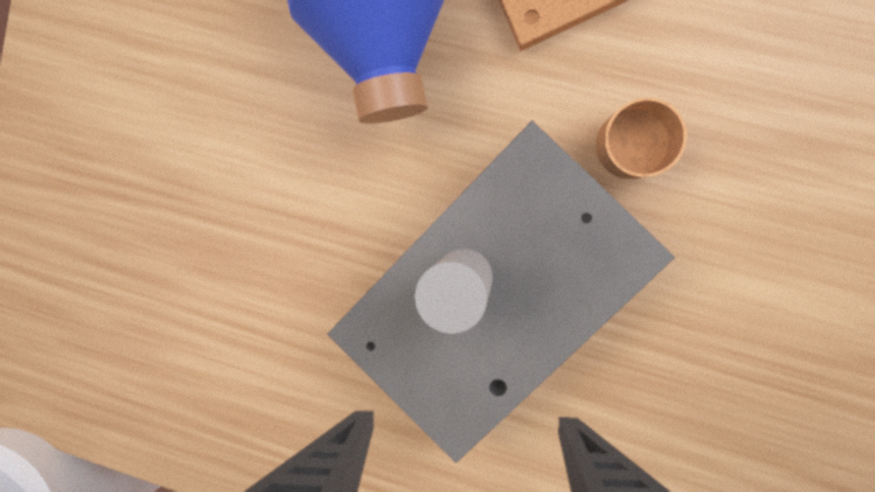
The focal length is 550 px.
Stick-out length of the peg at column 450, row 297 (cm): 5 cm
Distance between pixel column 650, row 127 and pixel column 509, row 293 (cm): 10 cm
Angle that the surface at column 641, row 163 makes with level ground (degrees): 0 degrees
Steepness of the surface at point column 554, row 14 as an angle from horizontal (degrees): 0 degrees
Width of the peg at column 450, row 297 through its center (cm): 2 cm
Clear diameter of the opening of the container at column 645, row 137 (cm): 3 cm
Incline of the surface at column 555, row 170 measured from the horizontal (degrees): 0 degrees
